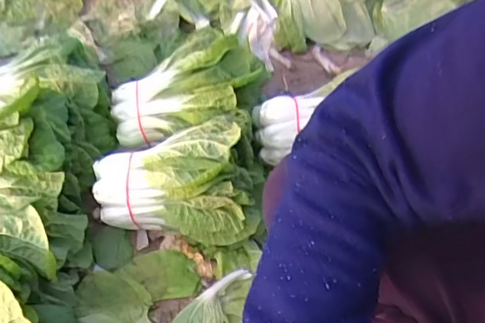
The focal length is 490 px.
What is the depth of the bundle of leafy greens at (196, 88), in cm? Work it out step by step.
Endpoints: (118, 140), (247, 49)
Actual size ≈ 27.4 cm
Apparent size = sqrt((247 - 118)^2 + (140 - 49)^2) = 158 px
Distance = focal length * actual size / apparent size = 490 * 27.4 / 158 = 85.0 cm
